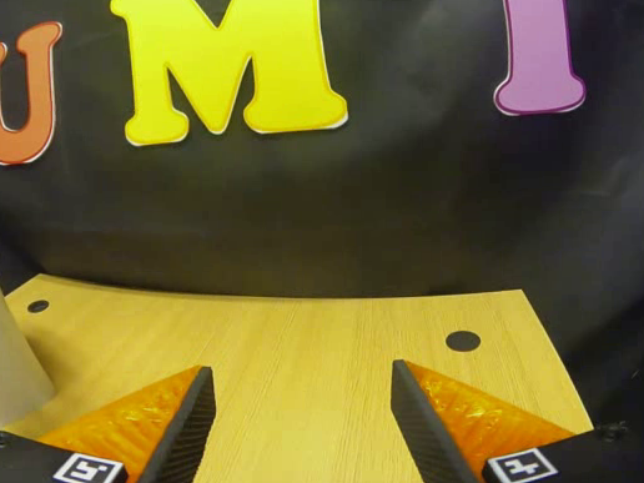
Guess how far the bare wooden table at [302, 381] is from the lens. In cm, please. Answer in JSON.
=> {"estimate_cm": 52.7}
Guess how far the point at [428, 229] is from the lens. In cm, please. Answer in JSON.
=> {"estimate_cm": 60.4}
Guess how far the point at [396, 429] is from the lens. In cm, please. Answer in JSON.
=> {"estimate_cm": 42.7}
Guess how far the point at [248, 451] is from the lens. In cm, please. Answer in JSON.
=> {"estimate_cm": 40.9}
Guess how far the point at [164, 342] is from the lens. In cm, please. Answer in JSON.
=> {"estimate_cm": 61.2}
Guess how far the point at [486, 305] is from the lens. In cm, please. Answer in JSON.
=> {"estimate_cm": 64.6}
